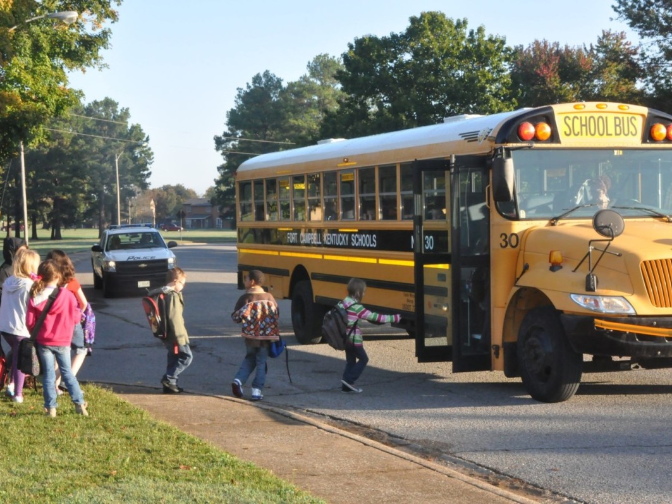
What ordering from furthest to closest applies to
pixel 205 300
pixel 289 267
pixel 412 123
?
pixel 412 123
pixel 205 300
pixel 289 267

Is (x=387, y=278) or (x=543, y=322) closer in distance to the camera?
(x=543, y=322)

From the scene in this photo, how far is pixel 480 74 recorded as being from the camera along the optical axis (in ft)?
255

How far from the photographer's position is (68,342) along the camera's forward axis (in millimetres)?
14606

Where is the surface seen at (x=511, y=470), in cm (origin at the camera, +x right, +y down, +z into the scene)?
(120, 149, 1159)

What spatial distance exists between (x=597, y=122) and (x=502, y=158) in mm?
1334

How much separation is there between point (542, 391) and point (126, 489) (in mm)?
6026

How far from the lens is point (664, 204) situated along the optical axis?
16.3m

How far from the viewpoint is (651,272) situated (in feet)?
46.5

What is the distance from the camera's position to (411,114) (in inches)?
3092

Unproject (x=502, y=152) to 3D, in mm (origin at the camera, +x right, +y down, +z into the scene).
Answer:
(1552, -929, 15747)

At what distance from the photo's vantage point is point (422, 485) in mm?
10591

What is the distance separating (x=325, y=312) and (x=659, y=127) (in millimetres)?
8552

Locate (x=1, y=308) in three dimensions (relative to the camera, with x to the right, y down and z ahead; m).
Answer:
(-3.05, 0.51, 15.41)

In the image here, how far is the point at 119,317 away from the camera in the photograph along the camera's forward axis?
31875 mm

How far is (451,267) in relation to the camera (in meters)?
16.6

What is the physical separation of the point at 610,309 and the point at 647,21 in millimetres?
49443

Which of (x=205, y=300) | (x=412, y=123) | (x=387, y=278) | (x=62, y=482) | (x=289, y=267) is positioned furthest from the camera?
(x=412, y=123)

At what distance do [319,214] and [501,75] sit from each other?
185ft

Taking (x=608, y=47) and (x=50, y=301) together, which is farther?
(x=608, y=47)

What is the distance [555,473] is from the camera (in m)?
11.4

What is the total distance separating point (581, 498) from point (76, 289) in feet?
22.7
